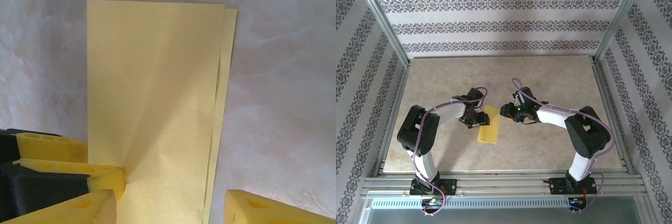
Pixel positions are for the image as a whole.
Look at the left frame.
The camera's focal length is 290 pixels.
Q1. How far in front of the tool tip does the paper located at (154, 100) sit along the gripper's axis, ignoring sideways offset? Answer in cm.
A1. 7.9 cm

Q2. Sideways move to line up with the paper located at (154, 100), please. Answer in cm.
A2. Left: 0.9 cm

